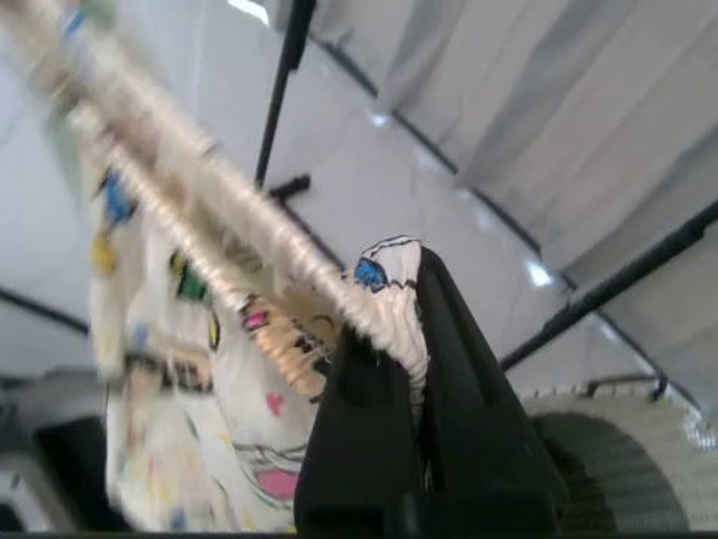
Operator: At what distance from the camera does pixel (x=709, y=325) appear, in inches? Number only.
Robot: 51.2
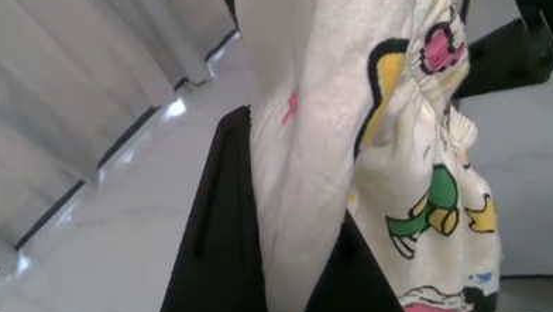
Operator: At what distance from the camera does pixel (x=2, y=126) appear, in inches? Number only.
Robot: 50.6
